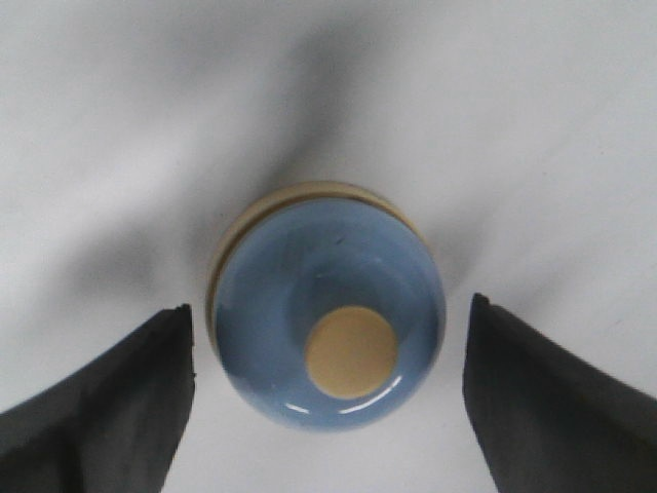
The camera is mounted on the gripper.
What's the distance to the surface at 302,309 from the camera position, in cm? 10.7 centimeters
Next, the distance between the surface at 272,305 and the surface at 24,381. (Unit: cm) 8.1 centimeters
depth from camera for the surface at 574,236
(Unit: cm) 15.3 centimeters
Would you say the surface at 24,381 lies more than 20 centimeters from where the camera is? no
